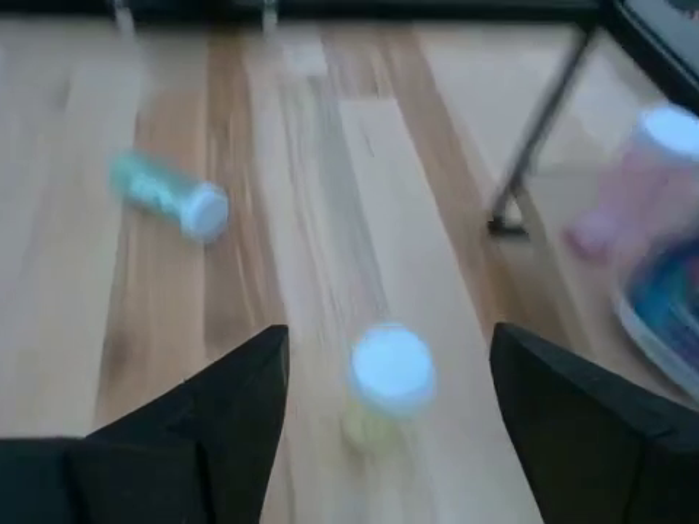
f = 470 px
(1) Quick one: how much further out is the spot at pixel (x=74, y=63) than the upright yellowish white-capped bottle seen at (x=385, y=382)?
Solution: About 18.2 cm
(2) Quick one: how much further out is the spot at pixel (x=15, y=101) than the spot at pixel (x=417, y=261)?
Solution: About 4.3 cm
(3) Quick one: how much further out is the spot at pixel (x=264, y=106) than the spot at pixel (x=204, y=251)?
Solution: About 7.5 cm
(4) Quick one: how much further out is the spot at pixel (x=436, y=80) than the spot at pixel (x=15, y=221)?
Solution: About 11.7 cm
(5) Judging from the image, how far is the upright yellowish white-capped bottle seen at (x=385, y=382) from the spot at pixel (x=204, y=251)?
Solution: About 13.8 cm
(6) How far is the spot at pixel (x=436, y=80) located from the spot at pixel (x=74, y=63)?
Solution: About 25.9 cm
